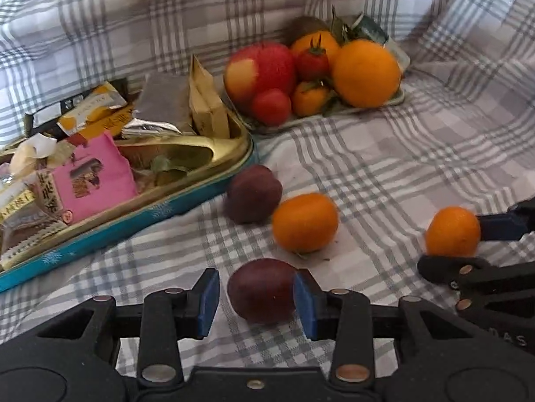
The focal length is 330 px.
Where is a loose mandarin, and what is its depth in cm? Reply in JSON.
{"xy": [305, 222], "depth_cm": 19.7}
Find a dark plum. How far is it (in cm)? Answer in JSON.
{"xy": [262, 290], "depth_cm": 16.8}
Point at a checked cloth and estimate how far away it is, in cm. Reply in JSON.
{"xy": [408, 160], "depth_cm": 25.9}
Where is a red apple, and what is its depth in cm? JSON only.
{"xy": [261, 74], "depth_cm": 28.3}
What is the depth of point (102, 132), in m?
0.27
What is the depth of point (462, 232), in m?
0.17
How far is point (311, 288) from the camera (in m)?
0.12
